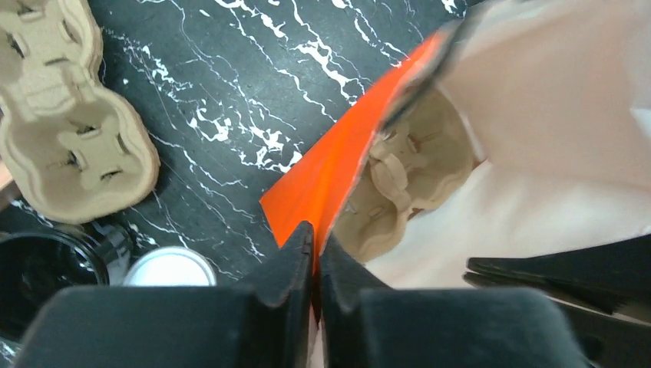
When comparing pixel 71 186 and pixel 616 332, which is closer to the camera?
pixel 616 332

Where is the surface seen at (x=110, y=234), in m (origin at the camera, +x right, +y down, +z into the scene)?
(-0.188, 0.043, 0.296)

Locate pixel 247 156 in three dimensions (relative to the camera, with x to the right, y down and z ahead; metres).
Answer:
(-0.076, -0.032, 0.350)

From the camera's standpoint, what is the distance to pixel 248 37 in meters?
0.333

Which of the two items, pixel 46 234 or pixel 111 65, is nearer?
pixel 46 234

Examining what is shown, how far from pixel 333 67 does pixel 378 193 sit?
0.145 metres

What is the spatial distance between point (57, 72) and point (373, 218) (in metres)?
0.291

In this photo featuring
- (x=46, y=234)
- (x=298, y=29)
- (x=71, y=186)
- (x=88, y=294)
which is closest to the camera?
(x=88, y=294)

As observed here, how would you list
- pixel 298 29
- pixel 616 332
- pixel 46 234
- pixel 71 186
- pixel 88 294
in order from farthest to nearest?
1. pixel 298 29
2. pixel 71 186
3. pixel 46 234
4. pixel 616 332
5. pixel 88 294

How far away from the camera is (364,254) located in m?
0.310

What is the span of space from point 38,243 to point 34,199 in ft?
0.128

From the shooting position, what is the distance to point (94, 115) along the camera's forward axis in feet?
0.964

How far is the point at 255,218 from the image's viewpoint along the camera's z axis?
361mm

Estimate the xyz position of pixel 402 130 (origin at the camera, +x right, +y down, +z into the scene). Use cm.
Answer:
(8.6, -5.9, 34.4)

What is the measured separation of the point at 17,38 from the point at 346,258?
36.0 centimetres

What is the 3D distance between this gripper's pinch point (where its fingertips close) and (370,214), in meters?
0.174

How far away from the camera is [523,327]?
3.1 cm

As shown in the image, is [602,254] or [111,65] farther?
[111,65]

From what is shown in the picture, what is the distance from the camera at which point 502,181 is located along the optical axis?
1.006 ft

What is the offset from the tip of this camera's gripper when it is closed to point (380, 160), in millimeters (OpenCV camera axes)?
(56, -41, 143)

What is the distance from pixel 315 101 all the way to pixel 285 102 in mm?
32

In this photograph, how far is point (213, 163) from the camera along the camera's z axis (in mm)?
345

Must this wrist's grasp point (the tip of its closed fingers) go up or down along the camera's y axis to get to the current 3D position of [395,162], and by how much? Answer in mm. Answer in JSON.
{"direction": "up", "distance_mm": 39}

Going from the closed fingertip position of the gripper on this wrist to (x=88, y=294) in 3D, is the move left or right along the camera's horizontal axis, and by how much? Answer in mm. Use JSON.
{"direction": "left", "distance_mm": 21}

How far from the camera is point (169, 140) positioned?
335 mm

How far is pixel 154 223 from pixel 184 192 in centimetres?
4.5

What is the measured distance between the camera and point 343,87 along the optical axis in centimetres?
35.6
